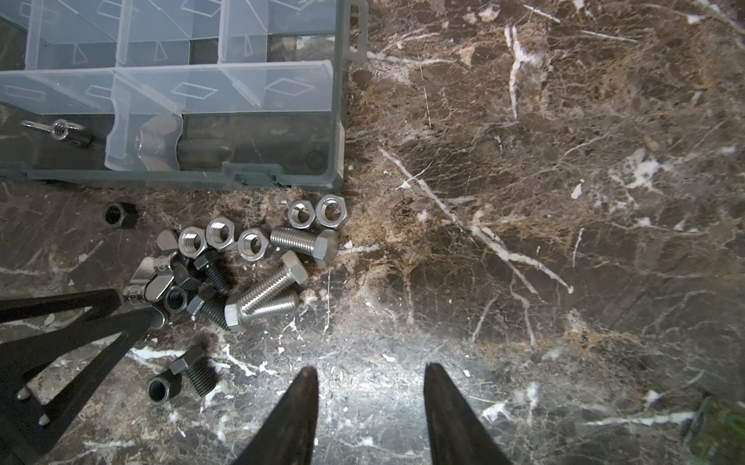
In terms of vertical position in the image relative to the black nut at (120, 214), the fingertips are further down.
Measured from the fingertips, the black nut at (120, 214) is 264 mm away.
